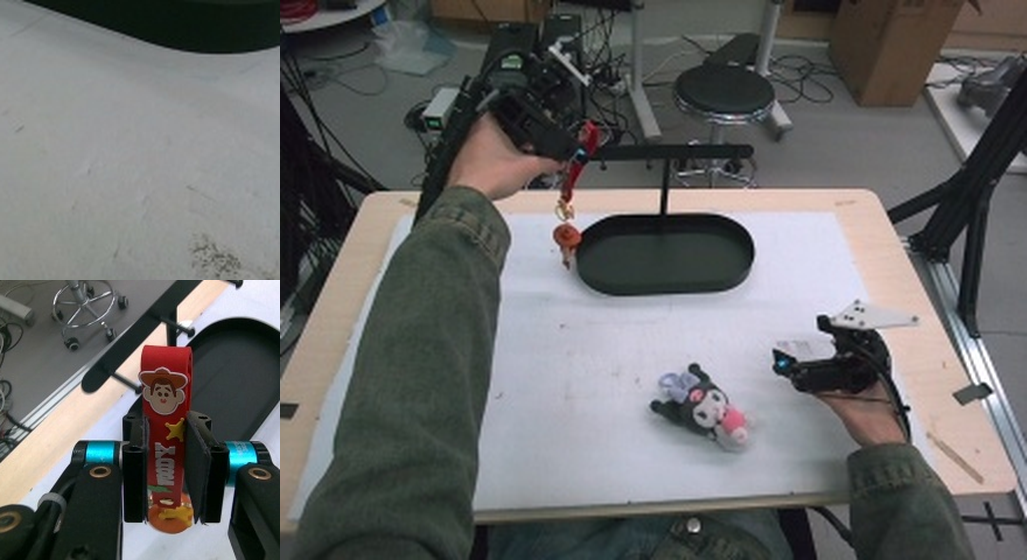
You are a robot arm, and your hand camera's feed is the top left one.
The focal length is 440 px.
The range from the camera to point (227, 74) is 0.230 m.
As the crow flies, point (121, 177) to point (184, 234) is 0.038 m.
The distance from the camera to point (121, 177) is 0.184 m.
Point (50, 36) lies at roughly 0.255 m from the camera.
